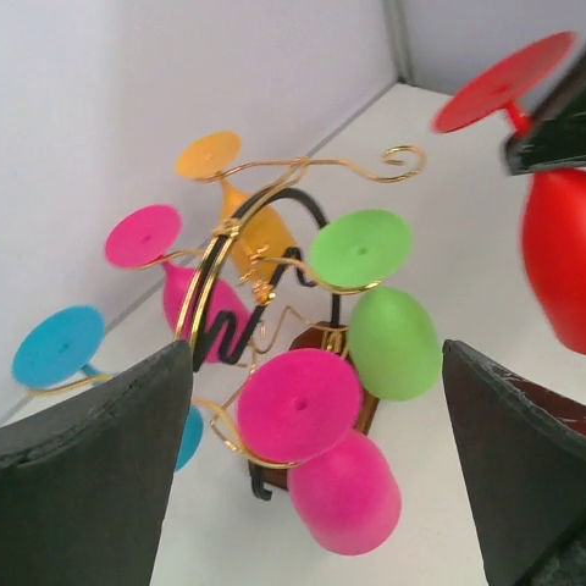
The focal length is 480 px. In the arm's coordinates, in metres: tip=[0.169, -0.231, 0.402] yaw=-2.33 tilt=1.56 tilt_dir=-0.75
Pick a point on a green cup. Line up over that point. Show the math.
Green cup: at (394, 341)
Where the gripper would land: (433, 566)
Gap right in the image ≈ 0.004 m
Gap up in the image ≈ 0.136 m
Image right, in the arm's axes = (cos(yaw), sin(yaw)) = (cos(-2.33), sin(-2.33)) = (-0.688, -0.725)
Image up, in the arm's axes = (-sin(yaw), cos(yaw)) = (0.725, -0.688)
Move = gap right × image right + gap up × image up = 0.004 × (-0.688, -0.725) + 0.136 × (0.725, -0.688) = (0.096, -0.096) m
Goal = tip + move = (0.169, -0.231) + (0.096, -0.096) = (0.265, -0.327) m
Distance to move = √(0.096² + (-0.096)²) = 0.136 m
Already lined up (within 0.02 m)? 0.136 ≥ 0.02, so no
